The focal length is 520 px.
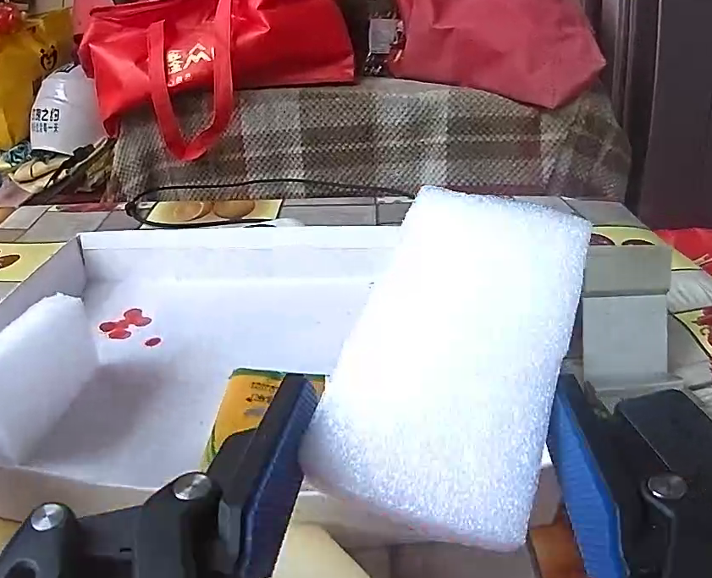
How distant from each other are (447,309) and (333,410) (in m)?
0.035

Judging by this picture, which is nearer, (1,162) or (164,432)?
(164,432)

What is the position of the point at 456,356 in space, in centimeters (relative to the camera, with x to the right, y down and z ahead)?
(2.2, 1.5, 11.4)

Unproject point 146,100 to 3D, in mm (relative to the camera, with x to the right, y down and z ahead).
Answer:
(-293, -248, 639)

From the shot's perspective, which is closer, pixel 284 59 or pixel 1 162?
pixel 284 59

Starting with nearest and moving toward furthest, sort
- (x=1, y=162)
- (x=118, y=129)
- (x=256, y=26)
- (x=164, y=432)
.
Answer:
(x=164, y=432) → (x=256, y=26) → (x=118, y=129) → (x=1, y=162)

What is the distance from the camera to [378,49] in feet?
2.543

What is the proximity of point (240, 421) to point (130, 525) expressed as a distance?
0.453 ft

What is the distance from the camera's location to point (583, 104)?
1.909 ft

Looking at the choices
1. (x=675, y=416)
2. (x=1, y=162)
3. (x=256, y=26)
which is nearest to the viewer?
(x=675, y=416)

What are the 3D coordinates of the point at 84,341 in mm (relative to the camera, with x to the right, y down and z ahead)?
(-153, 31, 264)

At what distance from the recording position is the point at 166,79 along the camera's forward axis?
0.620 metres

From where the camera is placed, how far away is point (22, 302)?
11.75 inches

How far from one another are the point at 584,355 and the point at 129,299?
0.313m

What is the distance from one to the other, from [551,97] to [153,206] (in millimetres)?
496

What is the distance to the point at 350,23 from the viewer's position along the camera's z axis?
0.763 metres

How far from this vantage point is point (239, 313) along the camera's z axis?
13.70 inches

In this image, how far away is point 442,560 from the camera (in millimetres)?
181

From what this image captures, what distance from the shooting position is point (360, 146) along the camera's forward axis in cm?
66.8

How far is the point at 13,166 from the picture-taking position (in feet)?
2.537

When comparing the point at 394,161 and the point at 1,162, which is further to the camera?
the point at 1,162

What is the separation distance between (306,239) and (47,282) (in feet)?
0.655

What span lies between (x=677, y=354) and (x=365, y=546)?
233mm
